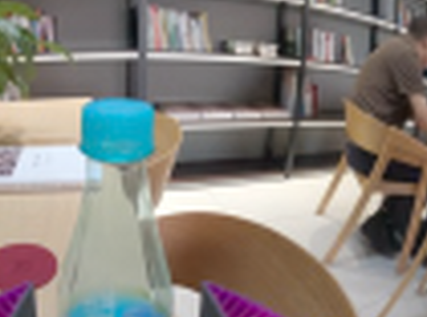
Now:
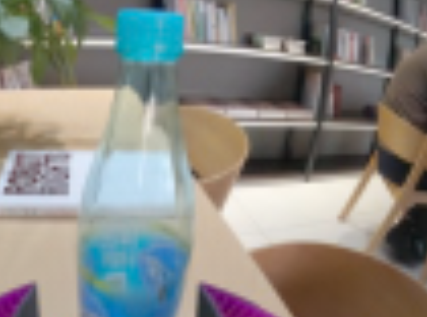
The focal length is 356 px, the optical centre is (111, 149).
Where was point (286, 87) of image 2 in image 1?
[264, 89]
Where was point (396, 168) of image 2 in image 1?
[363, 160]
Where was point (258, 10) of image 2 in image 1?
[231, 17]
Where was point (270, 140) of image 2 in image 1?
[250, 140]
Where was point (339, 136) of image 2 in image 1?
[320, 133]
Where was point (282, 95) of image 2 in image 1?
[260, 97]
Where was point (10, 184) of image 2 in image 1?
out of view
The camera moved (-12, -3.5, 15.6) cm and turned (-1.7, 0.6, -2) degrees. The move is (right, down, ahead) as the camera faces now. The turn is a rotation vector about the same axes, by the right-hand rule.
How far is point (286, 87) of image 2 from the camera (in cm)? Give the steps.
In image 1: (264, 89)
Lens distortion: too large to triangulate
Depth ~ 228.2 cm
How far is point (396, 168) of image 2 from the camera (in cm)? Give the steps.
In image 1: (363, 160)
Lens distortion: too large to triangulate
Depth ~ 118.2 cm
